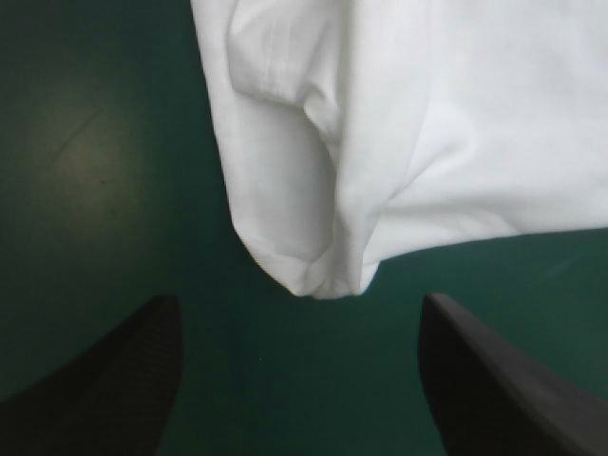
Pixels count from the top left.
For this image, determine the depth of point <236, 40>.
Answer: 17.5 cm.
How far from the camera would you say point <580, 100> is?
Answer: 18.6 cm.
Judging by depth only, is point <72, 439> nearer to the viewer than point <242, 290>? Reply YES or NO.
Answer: YES.
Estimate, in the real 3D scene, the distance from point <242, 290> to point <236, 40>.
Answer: 10.3 cm.
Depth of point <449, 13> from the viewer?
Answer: 17.6 cm.
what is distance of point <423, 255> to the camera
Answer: 20.4 cm.
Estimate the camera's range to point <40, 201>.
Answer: 19.2 cm.
